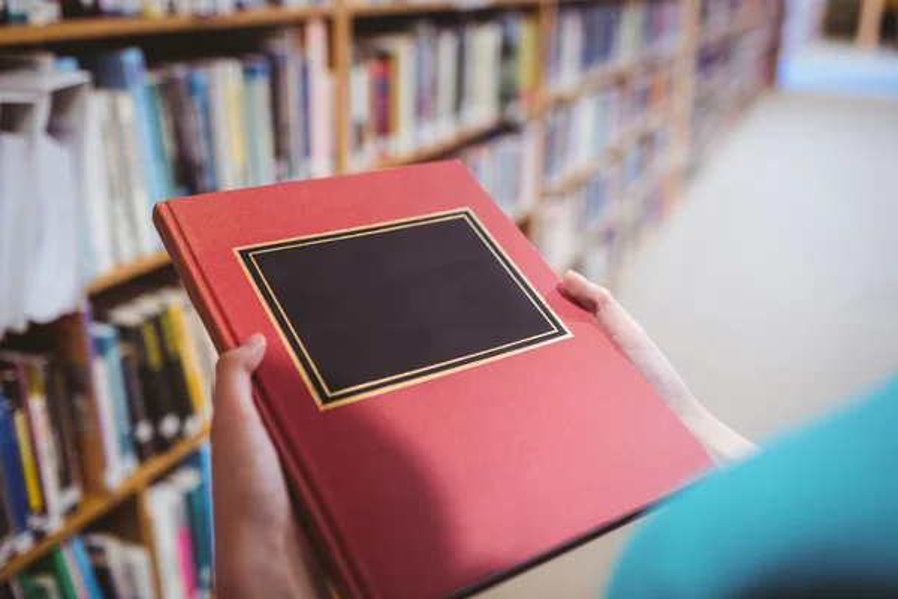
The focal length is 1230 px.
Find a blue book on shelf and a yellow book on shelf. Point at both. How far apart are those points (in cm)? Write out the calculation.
Blue book on shelf: at (139, 92), depth: about 174.2 cm
Yellow book on shelf: at (187, 358), depth: about 192.2 cm
Gap in the image plane: about 38.8 cm
Depth gap = 192.2 - 174.2 = 18.0 cm
Total distance = sqrt(gap in the image plane^2 + depth gap^2) = sqrt(38.8^2 + 18.0^2) = 42.8 cm
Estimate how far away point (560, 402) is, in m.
1.280
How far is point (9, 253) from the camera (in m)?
1.570
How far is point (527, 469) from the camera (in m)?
1.223
